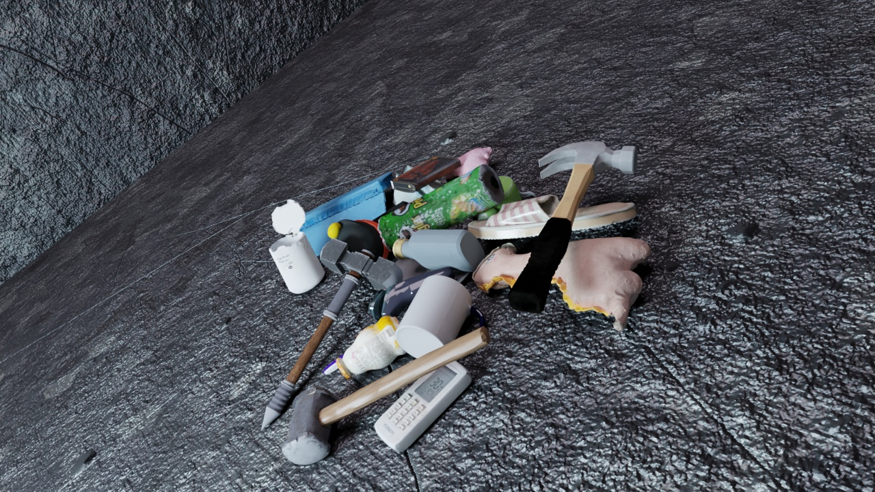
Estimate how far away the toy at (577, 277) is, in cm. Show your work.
Edge pixels: (494, 248), (641, 290)
Real span across the line of sight ≈ 20.5 cm
Apparent span = √((641 − 494)² + (290 − 248)²) = 153 px
Focal length ≈ 630 px
Distance from the camera = focal length × real span / apparent span = 630 × 20.5 / 153 = 84.4 cm
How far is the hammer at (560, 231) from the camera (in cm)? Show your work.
Edge pixels: (625, 146), (515, 310)
Real span across the line of sight ≈ 26.2 cm
Apparent span = √((625 − 515)² + (310 − 146)²) = 197 px
Distance from the camera = focal length × real span / apparent span = 630 × 26.2 / 197 = 83.8 cm
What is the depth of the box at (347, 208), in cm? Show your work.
Edge pixels: (305, 234), (393, 177)
Real span across the line of sight ≈ 22.1 cm
Apparent span = √((393 − 305)² + (234 − 177)²) = 105 px
Distance from the camera = focal length × real span / apparent span = 630 × 22.1 / 105 = 132.6 cm
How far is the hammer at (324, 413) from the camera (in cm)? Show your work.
Edge pixels: (289, 461), (483, 327)
Real span across the line of sight ≈ 30.6 cm
Apparent span = √((483 − 289)² + (461 − 327)²) = 236 px
Distance from the camera = focal length × real span / apparent span = 630 × 30.6 / 236 = 81.7 cm
